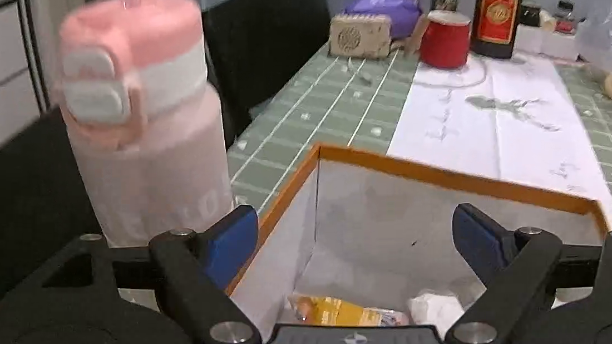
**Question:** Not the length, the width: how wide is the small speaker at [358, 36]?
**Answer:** Best guess: 7.8 cm.

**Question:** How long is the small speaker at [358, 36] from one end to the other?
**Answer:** 11.1 cm end to end.

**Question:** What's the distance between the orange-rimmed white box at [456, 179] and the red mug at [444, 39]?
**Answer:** I'd say 48.4 cm.

